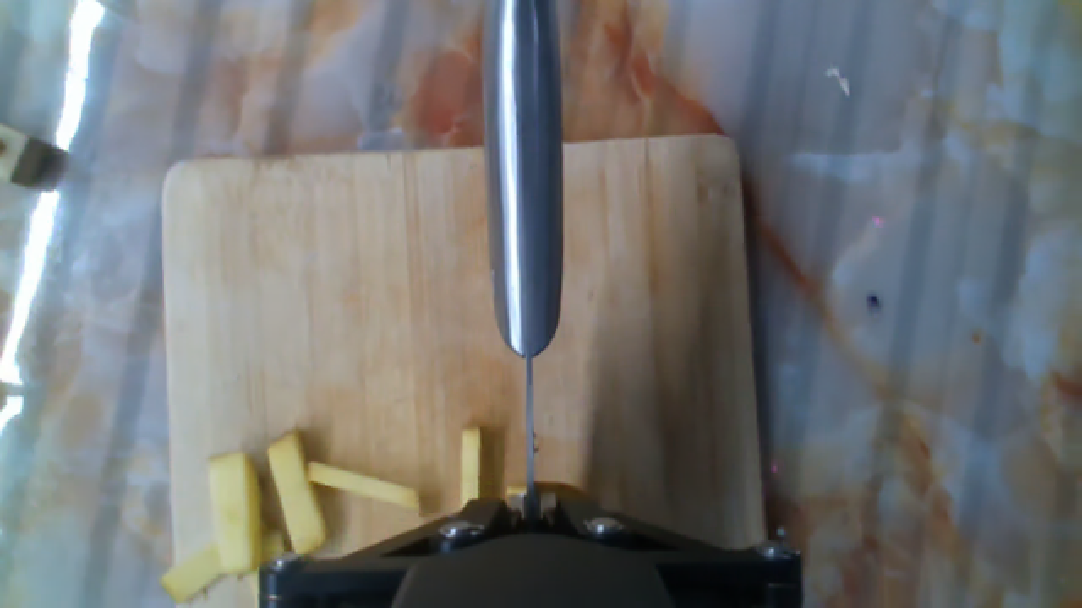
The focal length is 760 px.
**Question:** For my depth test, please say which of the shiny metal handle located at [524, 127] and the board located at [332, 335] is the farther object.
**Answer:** board

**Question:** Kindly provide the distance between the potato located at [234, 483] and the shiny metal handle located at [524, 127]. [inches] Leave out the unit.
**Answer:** 8.6

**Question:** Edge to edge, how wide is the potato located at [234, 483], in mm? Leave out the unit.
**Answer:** 17

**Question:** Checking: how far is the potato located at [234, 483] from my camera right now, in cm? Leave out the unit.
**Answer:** 30.0

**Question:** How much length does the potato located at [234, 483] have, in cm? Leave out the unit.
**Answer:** 4.5

